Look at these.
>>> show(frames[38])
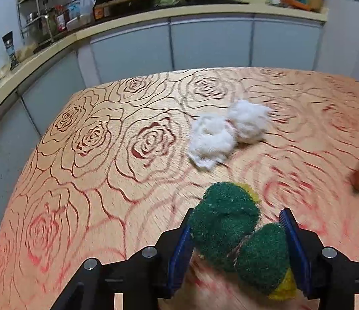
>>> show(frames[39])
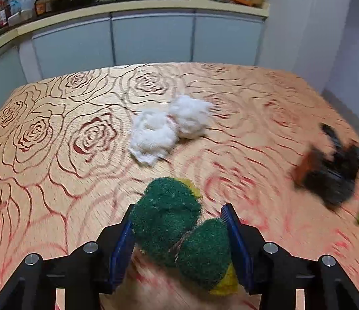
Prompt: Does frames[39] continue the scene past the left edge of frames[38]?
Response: no

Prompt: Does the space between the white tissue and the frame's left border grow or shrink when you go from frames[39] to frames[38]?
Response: grow

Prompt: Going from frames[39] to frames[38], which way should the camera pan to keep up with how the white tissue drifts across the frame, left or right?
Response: right

